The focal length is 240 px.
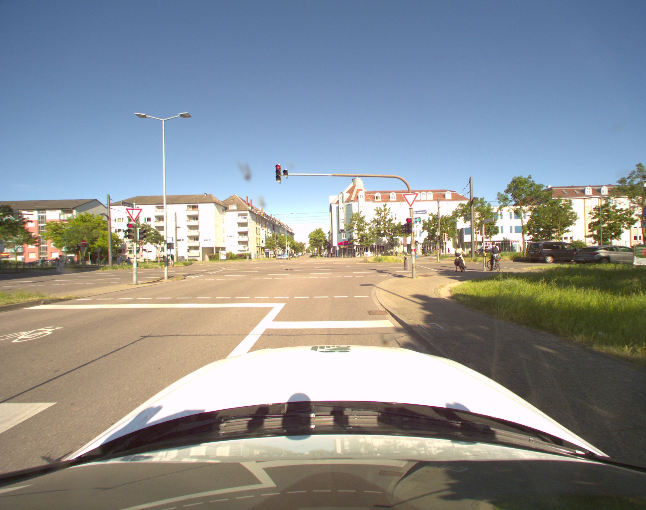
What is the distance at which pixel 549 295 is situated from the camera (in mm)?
5348

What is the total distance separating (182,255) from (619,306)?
71687mm

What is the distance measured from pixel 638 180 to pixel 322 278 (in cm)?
3084

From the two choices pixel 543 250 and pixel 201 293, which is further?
pixel 543 250

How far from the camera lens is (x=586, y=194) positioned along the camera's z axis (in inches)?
2310

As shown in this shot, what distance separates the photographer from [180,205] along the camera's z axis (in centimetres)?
6189

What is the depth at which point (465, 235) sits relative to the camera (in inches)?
1886

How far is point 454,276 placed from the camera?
12491mm

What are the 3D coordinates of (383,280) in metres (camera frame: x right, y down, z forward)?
(2.86, 1.34, 12.38)

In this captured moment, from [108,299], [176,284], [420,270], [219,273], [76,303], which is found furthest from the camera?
[219,273]

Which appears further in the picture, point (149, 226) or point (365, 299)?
point (149, 226)

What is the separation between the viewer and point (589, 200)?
58.0m

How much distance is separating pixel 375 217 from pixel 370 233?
13224 mm

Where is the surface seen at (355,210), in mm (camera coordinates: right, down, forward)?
(7003, -10739, 60898)

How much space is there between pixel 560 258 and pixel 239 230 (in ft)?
216

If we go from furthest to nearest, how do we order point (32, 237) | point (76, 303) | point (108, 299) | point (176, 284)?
point (32, 237), point (176, 284), point (108, 299), point (76, 303)

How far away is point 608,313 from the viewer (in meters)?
3.93

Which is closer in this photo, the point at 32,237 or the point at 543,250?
the point at 543,250

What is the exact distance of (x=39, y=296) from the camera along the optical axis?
315 inches

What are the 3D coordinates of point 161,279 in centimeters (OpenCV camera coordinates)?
(-1016, 157, 1482)

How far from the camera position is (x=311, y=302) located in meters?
7.52

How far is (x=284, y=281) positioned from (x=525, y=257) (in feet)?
71.1

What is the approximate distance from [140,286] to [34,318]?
19.2 feet
